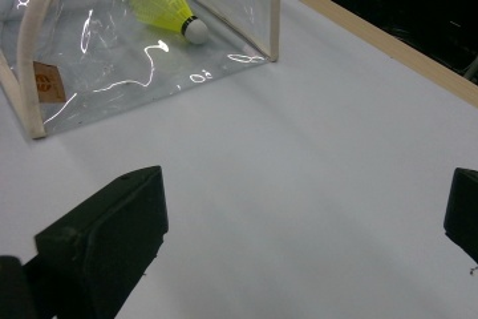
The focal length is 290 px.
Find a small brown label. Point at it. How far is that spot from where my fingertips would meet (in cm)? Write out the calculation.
Where the fingertips would meet: at (303, 176), depth ≈ 11.2 cm
Small brown label: at (45, 83), depth ≈ 22.6 cm
Ahead = object depth − fingertip depth = 22.6 − 11.2 = 11.4 cm
Right of the fingertips ≈ -19.5 cm
Down from the fingertips ≈ -6.7 cm
Distance = √(ahead² + right² + down²) = √(11.4² + (-19.5)² + (-6.7)²) = 23.6 cm
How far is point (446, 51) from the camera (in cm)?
166.3
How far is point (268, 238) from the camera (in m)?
0.205
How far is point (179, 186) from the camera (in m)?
0.221
